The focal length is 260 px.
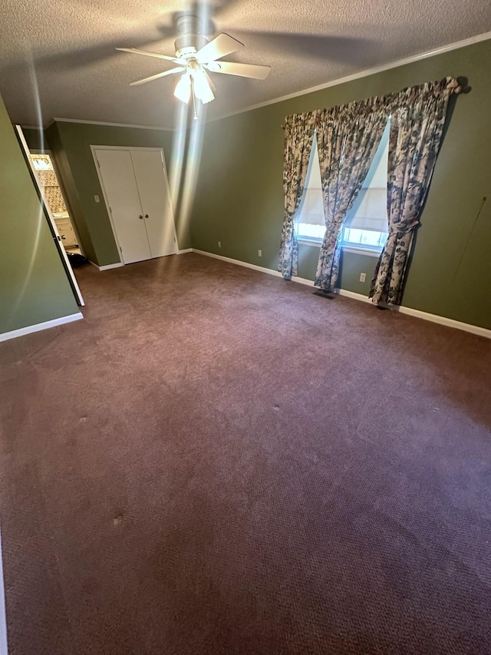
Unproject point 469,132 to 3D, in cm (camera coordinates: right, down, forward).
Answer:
(196, -170, 228)

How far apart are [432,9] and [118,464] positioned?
3495mm

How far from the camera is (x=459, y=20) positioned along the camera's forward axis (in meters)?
1.82

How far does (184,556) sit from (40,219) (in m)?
3.23

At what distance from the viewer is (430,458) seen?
5.07ft

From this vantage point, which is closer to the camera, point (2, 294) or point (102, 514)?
point (102, 514)

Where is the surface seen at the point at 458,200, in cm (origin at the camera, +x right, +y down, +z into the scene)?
(201, -120, 246)

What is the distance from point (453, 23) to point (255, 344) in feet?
9.28

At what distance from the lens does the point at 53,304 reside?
10.0 feet

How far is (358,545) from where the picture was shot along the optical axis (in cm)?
119

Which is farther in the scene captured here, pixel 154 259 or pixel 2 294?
pixel 154 259

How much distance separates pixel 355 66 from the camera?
2533mm

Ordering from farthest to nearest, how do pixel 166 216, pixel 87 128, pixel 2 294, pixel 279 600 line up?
pixel 166 216
pixel 87 128
pixel 2 294
pixel 279 600

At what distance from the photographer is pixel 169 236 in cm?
579

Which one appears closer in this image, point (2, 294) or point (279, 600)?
point (279, 600)

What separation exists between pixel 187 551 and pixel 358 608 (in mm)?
730

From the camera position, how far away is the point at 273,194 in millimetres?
3988

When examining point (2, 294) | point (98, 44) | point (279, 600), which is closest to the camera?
point (279, 600)

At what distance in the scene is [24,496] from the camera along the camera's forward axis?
1423 millimetres

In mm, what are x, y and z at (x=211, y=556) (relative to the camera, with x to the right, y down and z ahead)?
(-154, 1028, 1174)

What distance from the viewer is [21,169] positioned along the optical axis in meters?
2.51

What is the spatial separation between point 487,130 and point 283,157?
2.21 m

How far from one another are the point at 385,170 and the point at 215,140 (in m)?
3.11
